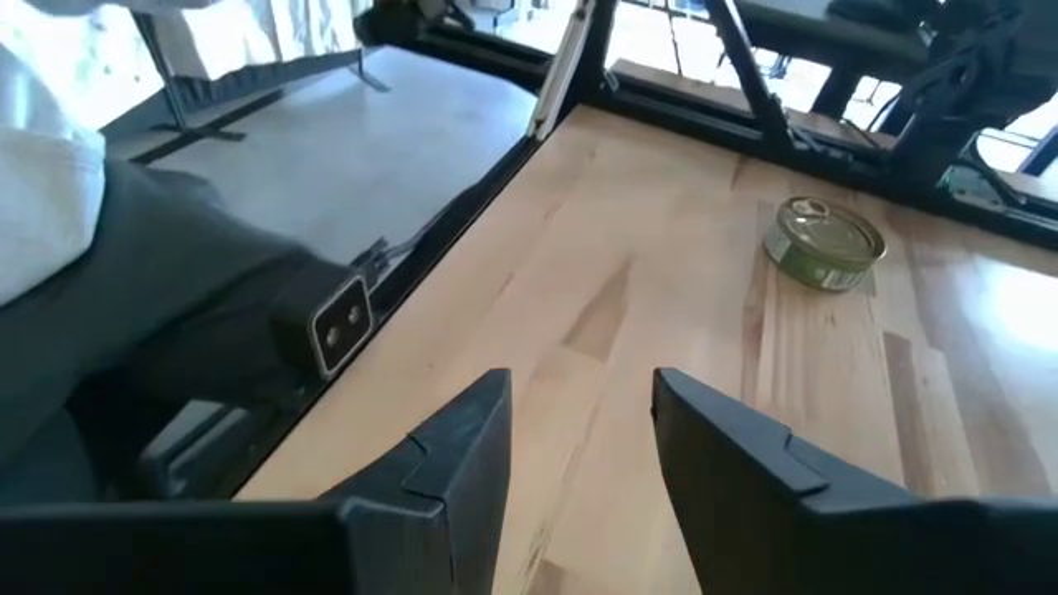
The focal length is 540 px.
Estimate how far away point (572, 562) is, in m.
0.243
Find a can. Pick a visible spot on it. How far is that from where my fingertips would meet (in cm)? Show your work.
Where the fingertips would meet: pixel (592, 391), depth ≈ 10.9 cm
Can: pixel (824, 245), depth ≈ 40.9 cm
Ahead = object depth - fingertip depth = 40.9 - 10.9 = 30.0 cm
Right of the fingertips ≈ 20.7 cm
Down from the fingertips ≈ -6.0 cm
Distance = √(ahead² + right² + down²) = √(30.0² + 20.7² + (-6.0)²) = 36.9 cm
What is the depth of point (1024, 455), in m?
0.330
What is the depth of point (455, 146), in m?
2.143
